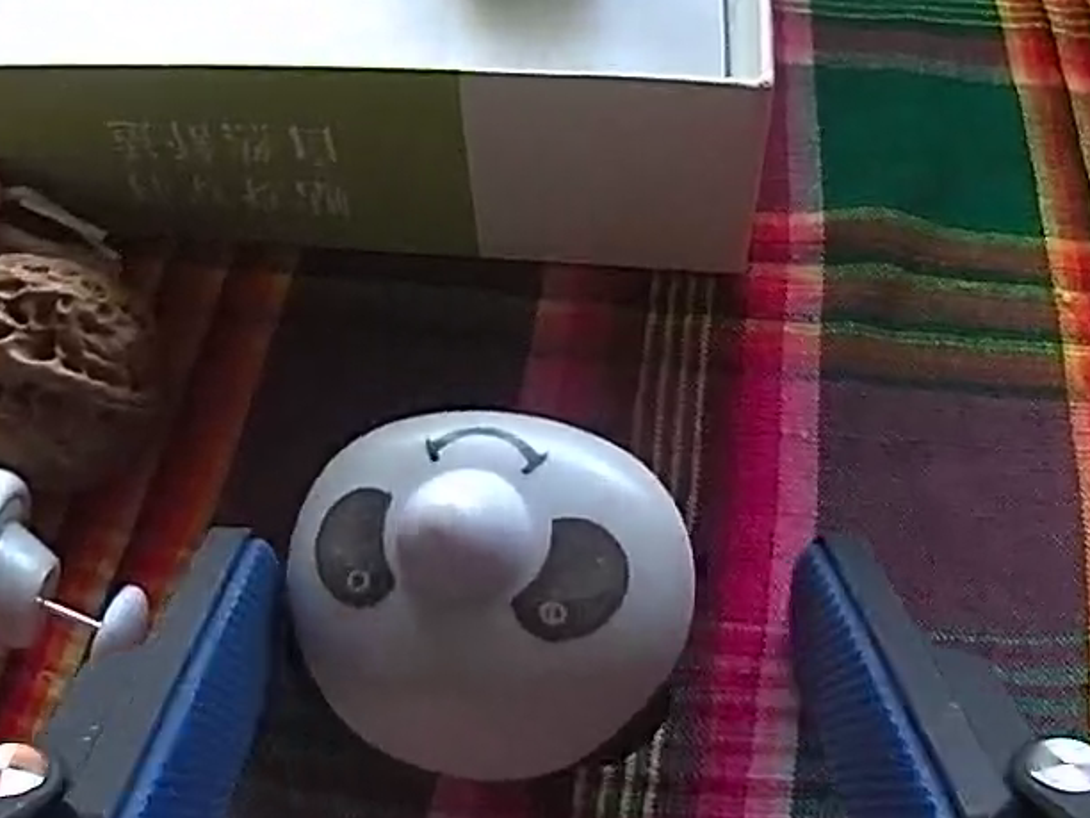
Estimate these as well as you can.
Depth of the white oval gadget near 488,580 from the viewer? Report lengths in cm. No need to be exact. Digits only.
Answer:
10
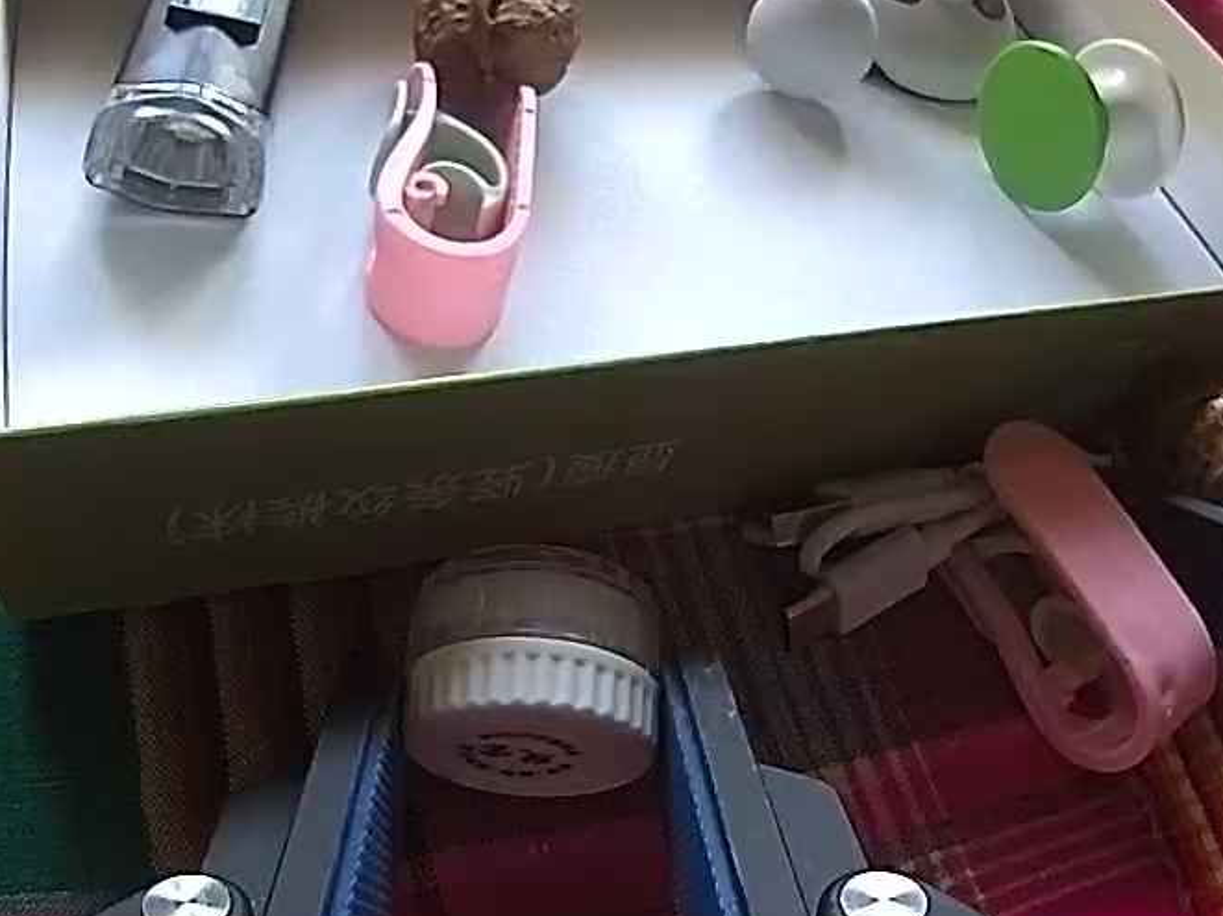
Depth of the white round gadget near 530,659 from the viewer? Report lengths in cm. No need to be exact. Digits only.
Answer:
11
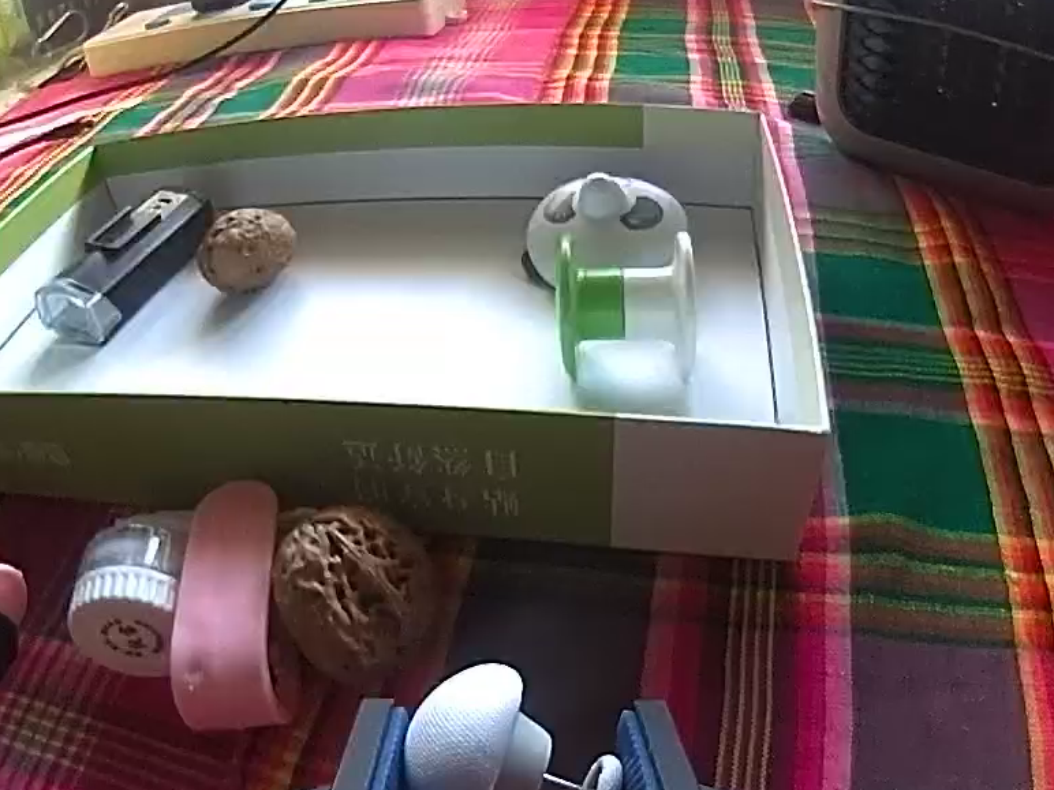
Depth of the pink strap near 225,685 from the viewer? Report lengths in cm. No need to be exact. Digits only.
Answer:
13
